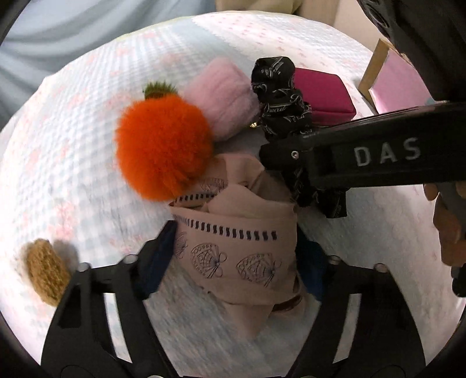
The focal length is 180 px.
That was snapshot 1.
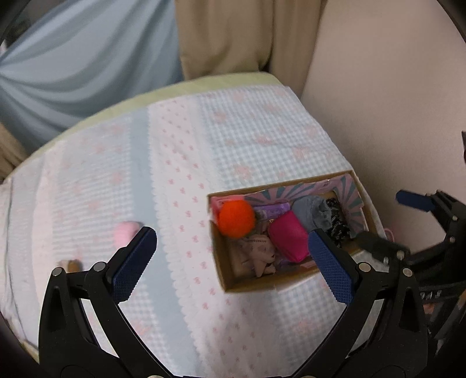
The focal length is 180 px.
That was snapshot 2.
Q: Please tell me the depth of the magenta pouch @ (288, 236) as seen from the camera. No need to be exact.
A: 12 in
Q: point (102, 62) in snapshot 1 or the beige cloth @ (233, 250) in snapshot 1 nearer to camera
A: The beige cloth @ (233, 250) in snapshot 1
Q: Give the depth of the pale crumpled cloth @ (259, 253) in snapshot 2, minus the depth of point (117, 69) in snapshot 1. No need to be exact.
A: 5 in
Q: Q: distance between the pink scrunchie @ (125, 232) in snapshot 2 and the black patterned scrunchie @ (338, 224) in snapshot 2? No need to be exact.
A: 17 in
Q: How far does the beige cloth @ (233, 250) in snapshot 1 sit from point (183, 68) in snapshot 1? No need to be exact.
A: 7 in
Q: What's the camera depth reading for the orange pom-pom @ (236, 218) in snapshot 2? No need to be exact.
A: 11 in
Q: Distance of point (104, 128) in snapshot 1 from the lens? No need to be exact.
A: 5 in
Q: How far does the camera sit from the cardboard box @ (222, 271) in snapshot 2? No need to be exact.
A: 9 in
